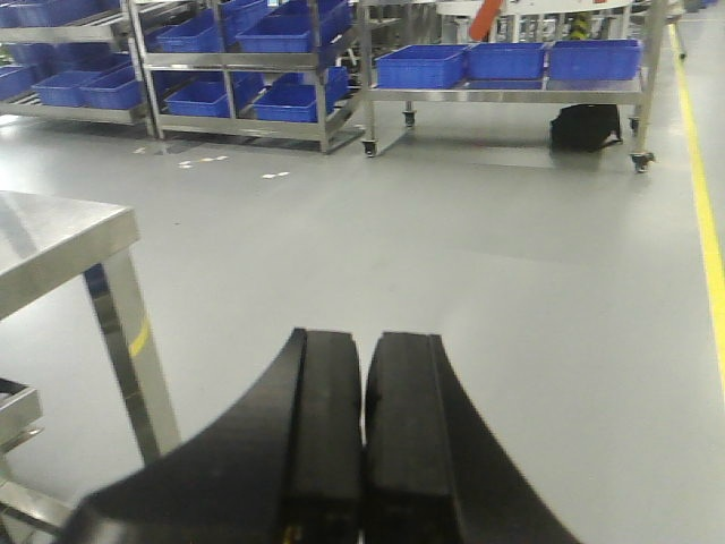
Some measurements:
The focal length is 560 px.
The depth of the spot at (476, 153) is 304 cm.
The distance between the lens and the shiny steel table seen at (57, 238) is 57 cm.
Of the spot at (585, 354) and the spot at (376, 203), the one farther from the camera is the spot at (376, 203).
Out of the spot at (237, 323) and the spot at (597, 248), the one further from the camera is the spot at (597, 248).
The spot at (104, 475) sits 132 cm from the camera.
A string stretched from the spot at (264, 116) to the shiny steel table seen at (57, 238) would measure 291 cm.
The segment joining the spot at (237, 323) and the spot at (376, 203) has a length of 101 cm.
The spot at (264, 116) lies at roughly 337 cm from the camera.
